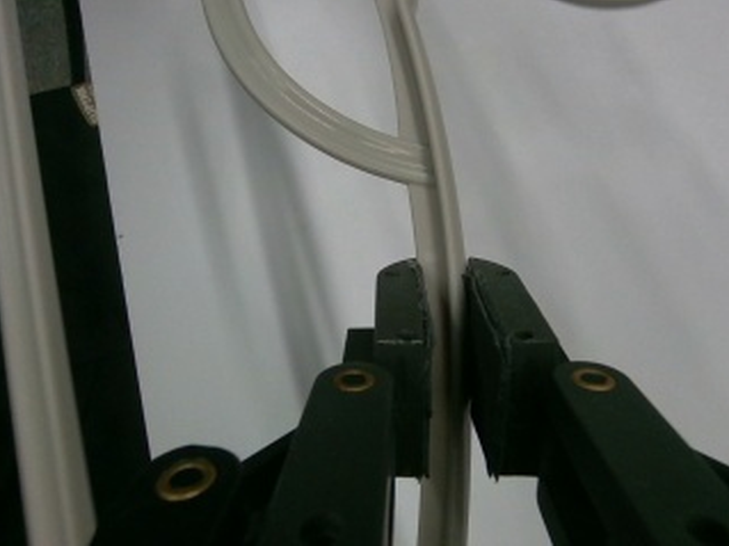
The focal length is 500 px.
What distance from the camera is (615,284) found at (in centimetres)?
20.8

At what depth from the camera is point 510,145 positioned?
0.23 meters

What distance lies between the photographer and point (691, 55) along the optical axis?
25.9 centimetres

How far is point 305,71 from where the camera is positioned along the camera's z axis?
0.786 feet

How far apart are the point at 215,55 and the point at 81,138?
71 millimetres

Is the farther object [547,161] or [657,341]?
[547,161]

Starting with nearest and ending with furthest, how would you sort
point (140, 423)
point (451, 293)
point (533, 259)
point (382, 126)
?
point (451, 293)
point (140, 423)
point (533, 259)
point (382, 126)

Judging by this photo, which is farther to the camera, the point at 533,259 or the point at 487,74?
the point at 487,74

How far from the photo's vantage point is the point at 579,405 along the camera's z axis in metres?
0.06

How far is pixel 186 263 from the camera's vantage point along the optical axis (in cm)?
20.1

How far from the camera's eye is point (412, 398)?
0.246 ft

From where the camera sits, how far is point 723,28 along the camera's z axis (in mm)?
269

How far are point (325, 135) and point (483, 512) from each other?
0.14 m

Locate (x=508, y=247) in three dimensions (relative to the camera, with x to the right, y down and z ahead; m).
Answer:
(0.063, -0.011, 0.211)

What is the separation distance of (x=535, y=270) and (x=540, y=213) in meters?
0.03

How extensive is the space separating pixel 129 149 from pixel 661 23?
286mm

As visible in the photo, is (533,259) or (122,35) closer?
(533,259)

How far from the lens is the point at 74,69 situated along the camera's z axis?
0.766 ft

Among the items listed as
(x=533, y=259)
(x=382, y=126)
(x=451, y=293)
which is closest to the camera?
(x=451, y=293)

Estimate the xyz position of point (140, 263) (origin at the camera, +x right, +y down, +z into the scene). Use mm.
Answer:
(-87, -4, 199)

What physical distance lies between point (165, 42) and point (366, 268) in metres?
0.15

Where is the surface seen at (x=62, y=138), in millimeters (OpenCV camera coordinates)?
(-129, -58, 222)

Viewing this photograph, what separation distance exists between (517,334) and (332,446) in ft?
0.11
